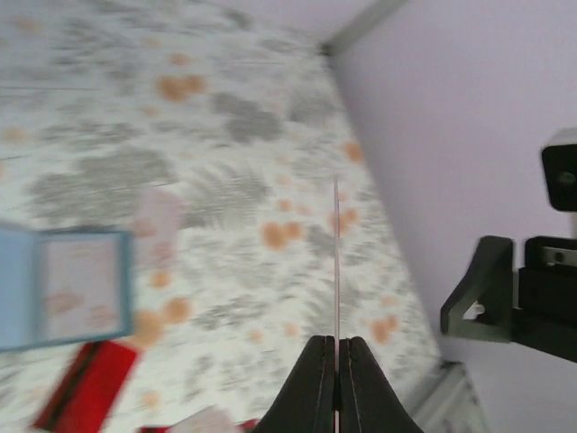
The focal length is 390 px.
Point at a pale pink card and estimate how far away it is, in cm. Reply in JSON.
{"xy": [155, 227], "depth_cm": 43.5}
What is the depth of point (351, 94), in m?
0.857
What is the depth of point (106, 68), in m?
0.456
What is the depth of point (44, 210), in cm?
36.4
